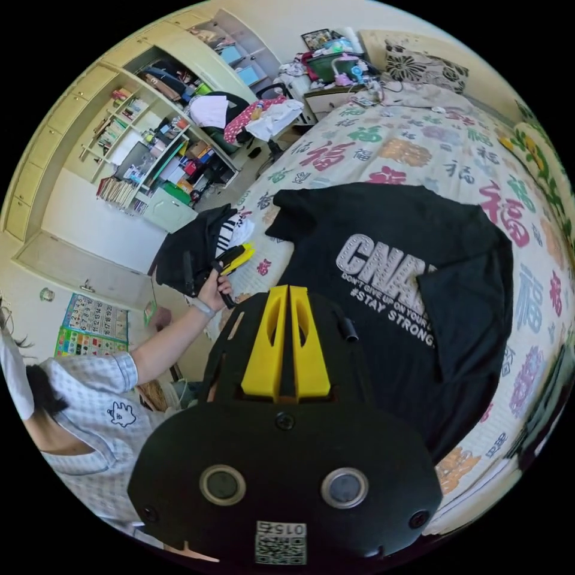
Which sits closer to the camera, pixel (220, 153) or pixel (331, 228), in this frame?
pixel (331, 228)
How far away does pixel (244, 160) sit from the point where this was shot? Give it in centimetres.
179
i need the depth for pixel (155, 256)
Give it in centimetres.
223
